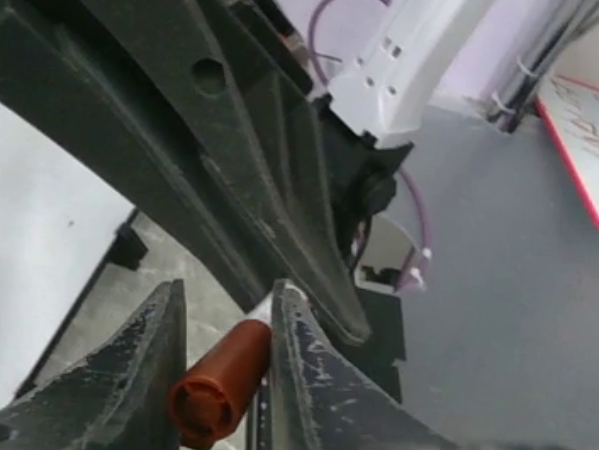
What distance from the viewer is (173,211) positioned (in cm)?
18.7

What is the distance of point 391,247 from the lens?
0.690 metres

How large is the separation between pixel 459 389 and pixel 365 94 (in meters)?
0.258

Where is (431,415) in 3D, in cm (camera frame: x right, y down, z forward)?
(10.4, 15.0, 58.6)

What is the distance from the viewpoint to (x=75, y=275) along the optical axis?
51.8cm

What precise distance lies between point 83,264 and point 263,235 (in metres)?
0.374

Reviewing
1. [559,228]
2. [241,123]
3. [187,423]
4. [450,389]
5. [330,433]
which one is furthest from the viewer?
[559,228]

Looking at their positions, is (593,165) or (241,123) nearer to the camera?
(241,123)

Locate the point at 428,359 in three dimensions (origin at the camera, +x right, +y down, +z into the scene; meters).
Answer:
(0.107, 0.112, 0.622)

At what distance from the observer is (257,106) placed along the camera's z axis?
0.208 m

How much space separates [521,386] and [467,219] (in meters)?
0.192

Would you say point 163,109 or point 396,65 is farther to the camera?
point 396,65

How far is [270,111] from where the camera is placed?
207 millimetres

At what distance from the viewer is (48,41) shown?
162mm

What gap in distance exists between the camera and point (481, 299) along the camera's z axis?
691 mm

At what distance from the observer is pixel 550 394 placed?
0.641 metres

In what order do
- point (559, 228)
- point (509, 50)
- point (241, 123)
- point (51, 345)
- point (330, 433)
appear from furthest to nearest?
point (509, 50)
point (559, 228)
point (51, 345)
point (241, 123)
point (330, 433)

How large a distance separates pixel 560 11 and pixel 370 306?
16.82 inches

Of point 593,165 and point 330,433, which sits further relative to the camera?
point 593,165

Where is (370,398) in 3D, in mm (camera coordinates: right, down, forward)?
(8, 21, 89)

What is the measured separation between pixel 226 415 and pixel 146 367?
2.0 centimetres

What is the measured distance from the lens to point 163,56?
0.555 ft

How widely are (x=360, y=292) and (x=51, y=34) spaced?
50.4 cm
